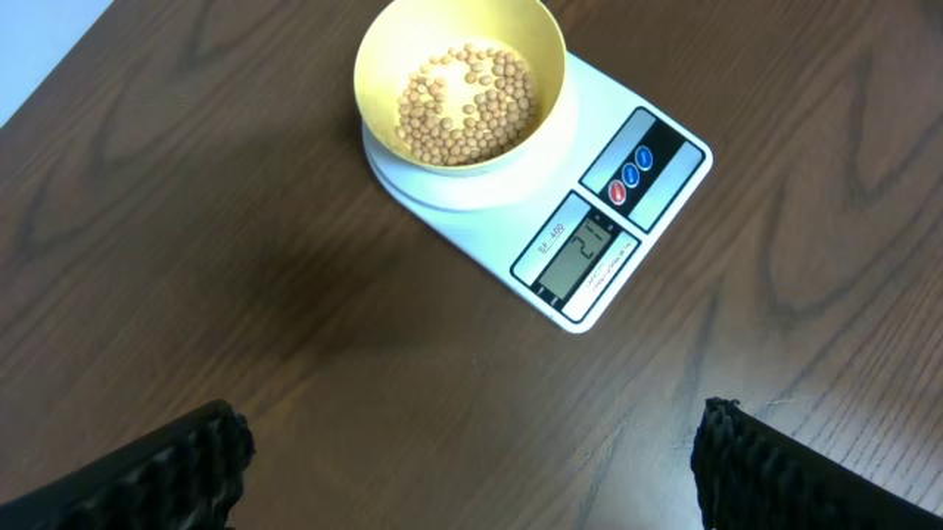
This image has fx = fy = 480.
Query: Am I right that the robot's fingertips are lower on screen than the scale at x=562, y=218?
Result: Yes.
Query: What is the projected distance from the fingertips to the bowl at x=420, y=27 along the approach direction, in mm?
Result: Approx. 256 mm.
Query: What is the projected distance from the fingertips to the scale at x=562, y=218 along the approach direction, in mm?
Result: Approx. 215 mm.
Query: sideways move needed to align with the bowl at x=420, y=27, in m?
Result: I'd say 0.033 m left.
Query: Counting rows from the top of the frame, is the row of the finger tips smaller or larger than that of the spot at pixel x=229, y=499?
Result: The row number is smaller for the finger tips.
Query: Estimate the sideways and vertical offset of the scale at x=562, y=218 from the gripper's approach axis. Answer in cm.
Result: Shift 5.6 cm right and 3.5 cm down.
